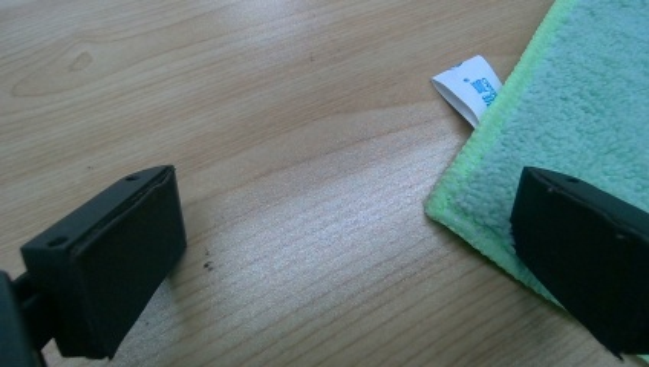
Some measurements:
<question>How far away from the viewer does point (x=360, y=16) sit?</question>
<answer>13 cm</answer>
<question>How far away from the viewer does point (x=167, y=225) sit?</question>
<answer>8 cm</answer>
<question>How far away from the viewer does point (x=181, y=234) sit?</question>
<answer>9 cm</answer>
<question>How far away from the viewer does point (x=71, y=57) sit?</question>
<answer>12 cm</answer>
